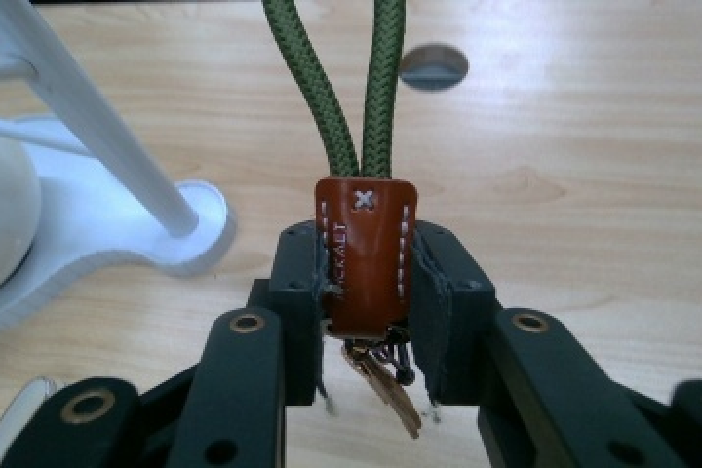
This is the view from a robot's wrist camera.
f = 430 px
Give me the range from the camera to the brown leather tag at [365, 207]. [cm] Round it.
roughly 8 cm

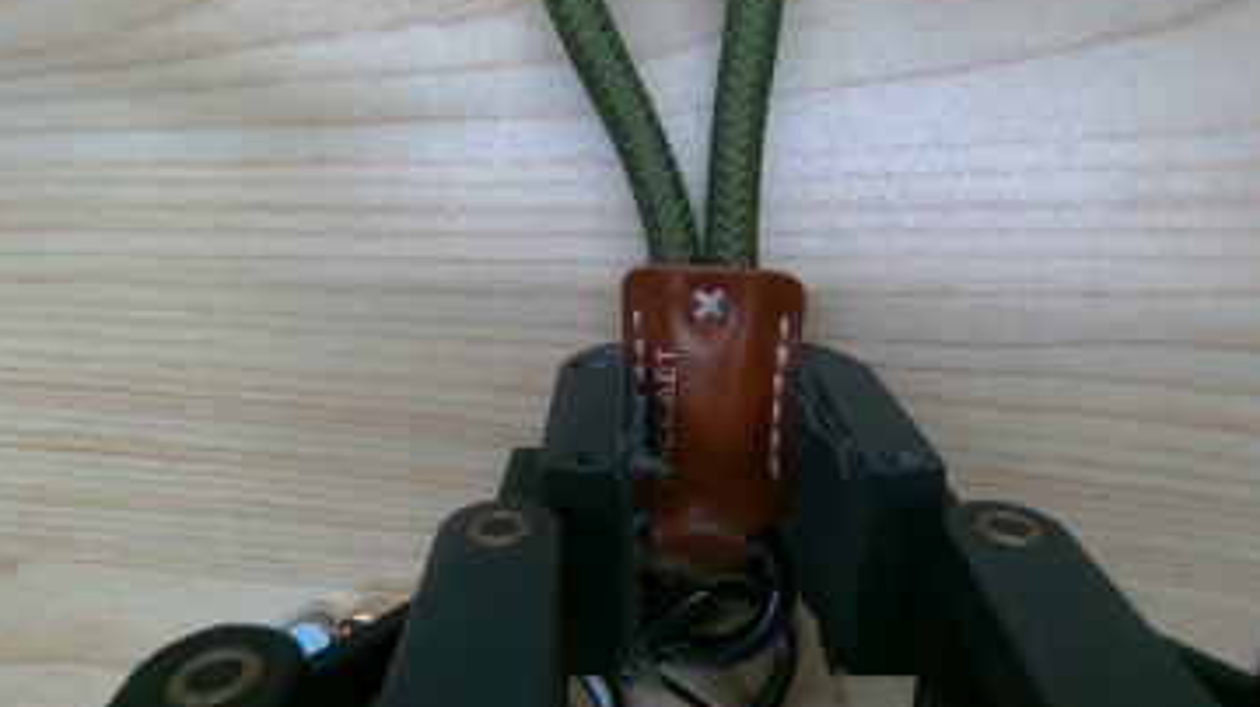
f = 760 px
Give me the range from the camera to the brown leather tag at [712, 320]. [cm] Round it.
roughly 8 cm

